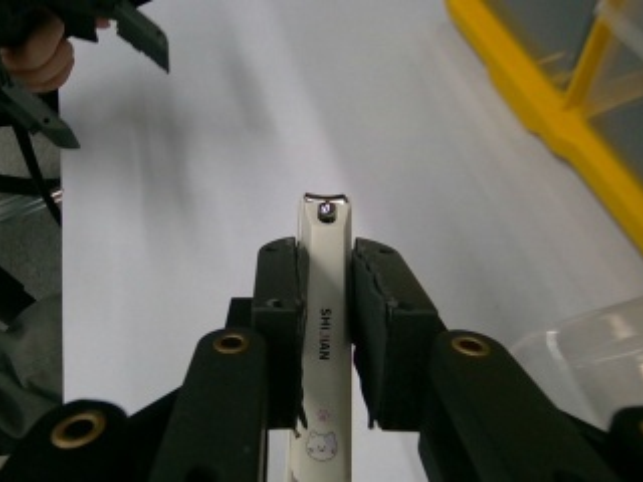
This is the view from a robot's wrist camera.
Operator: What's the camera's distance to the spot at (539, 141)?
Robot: Looks like 279 mm.
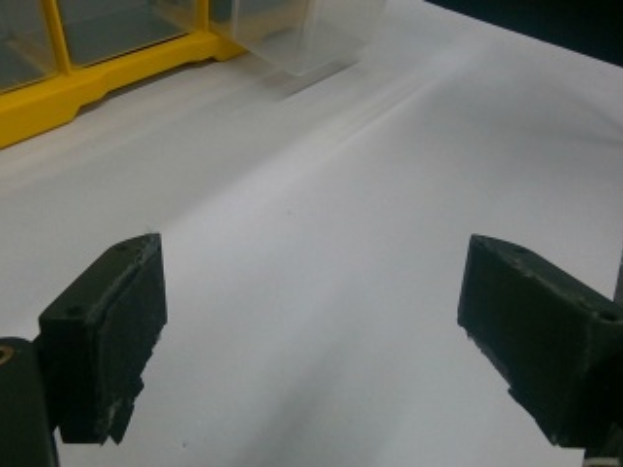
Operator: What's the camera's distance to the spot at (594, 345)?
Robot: Looks like 69 mm.
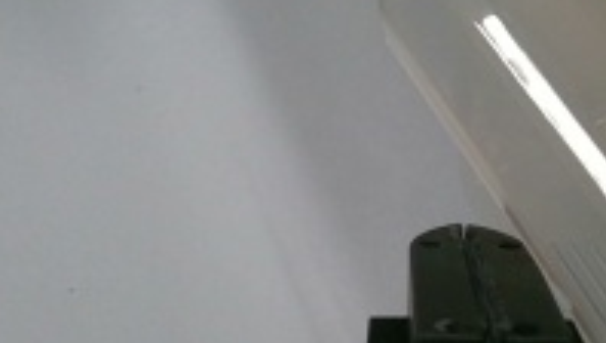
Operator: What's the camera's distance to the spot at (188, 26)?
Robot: Looks like 261 mm.
